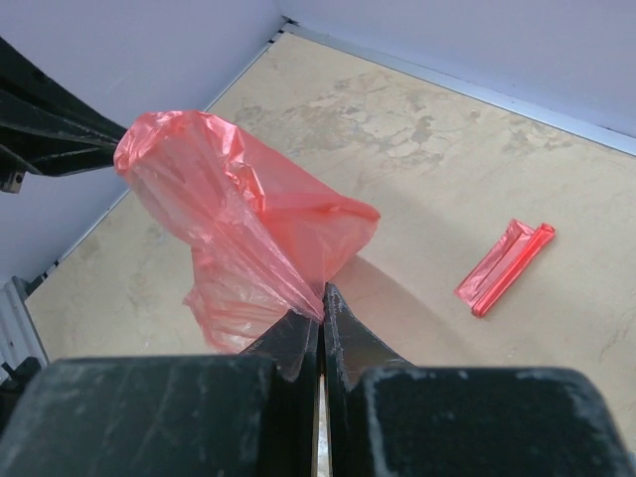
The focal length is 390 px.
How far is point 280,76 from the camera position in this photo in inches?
28.03

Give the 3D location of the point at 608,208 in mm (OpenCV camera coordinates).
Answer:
(304, -39, 415)

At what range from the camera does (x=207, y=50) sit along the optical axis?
29.48 inches

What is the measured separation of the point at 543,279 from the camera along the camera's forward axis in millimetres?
407

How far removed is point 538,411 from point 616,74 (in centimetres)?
51.8

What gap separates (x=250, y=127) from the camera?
678mm

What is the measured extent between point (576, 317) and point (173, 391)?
17.30 inches

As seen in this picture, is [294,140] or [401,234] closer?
[401,234]

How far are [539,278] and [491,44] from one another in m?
0.305

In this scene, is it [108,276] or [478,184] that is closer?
[478,184]

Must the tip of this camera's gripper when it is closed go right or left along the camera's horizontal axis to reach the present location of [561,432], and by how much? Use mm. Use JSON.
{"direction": "right", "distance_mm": 20}

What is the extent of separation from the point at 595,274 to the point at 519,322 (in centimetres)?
9.0

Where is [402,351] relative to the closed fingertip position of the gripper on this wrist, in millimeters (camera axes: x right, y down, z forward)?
(86, 99, 277)

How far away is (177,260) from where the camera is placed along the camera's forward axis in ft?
1.982

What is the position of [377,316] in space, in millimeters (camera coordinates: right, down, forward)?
(59, 83, 454)

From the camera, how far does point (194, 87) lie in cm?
77.1

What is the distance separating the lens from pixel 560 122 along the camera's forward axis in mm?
478

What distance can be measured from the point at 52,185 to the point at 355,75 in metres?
0.566

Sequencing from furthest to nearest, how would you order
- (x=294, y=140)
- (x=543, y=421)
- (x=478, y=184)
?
(x=294, y=140)
(x=478, y=184)
(x=543, y=421)

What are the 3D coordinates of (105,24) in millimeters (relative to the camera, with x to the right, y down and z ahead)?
(-353, -353, 619)

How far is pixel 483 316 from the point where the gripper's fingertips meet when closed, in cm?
31.7

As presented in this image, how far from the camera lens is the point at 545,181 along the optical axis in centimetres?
45.3

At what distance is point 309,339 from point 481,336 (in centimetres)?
36.2

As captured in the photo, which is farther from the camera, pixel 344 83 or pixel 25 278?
pixel 25 278

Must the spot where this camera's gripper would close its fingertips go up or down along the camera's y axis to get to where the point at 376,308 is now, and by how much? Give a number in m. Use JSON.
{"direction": "down", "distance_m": 0.057}

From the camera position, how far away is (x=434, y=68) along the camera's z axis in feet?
1.931

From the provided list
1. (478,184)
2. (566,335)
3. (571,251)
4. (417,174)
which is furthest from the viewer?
(417,174)
